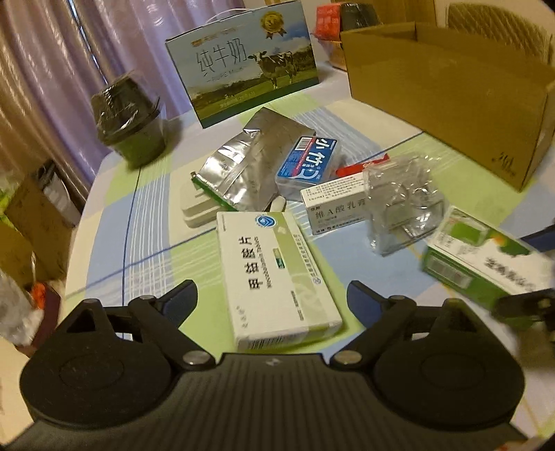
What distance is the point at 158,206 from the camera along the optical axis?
0.35 metres

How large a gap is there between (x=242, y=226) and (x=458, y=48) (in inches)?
19.90

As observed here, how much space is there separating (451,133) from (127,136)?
0.50m

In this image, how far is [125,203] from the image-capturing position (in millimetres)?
384

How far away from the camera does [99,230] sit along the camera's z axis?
355mm

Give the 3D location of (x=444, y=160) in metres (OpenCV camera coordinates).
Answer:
(0.213, -0.075, 0.264)

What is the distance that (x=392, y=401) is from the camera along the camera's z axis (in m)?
0.04

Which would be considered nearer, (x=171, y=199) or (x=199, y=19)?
(x=171, y=199)

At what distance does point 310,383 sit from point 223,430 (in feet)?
0.08

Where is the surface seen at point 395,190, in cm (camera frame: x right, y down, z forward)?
(9.6, -2.3, 18.7)

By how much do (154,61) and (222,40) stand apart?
1.04m

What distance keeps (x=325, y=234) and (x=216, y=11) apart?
1378 mm

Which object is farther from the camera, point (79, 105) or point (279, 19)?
point (79, 105)

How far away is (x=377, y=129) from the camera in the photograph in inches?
13.37

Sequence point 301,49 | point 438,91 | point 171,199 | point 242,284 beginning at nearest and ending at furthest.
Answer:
point 242,284, point 438,91, point 171,199, point 301,49

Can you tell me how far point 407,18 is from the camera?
0.60m

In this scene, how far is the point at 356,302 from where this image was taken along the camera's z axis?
127mm

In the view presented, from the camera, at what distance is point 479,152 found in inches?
9.11

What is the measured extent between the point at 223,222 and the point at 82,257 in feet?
0.92

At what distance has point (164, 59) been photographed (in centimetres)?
110.3

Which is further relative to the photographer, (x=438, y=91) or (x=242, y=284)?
(x=438, y=91)

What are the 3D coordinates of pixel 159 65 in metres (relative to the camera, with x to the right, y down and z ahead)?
(-0.609, -0.836, 1.116)

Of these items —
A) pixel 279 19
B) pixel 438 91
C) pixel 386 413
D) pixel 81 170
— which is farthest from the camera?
pixel 81 170
